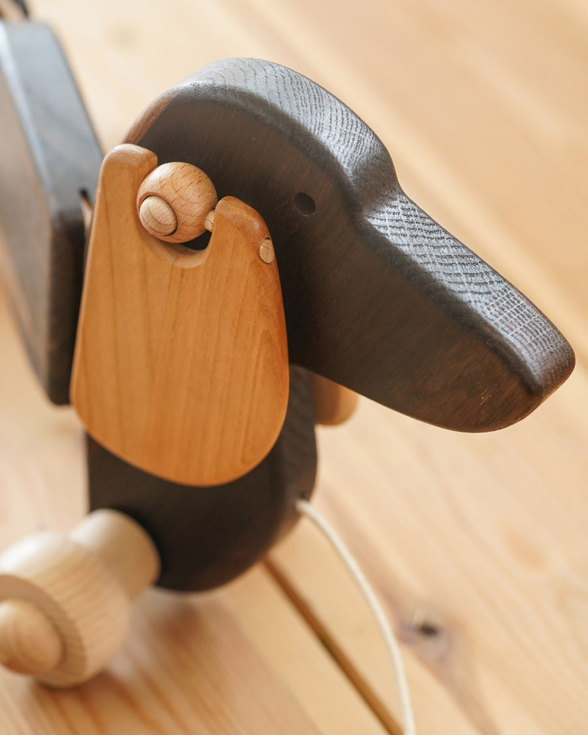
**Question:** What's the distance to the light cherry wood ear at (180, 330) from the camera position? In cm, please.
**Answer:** Somewhere near 27.6 cm.

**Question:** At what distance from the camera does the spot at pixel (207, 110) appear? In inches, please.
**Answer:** The depth is 10.0 in.

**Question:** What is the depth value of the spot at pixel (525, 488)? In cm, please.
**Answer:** The spot at pixel (525, 488) sits about 36.5 cm away.

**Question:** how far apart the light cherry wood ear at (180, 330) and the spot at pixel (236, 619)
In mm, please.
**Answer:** It's about 93 mm.

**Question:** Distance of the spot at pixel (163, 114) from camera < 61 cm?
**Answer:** yes

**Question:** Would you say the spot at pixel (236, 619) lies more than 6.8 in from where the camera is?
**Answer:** yes

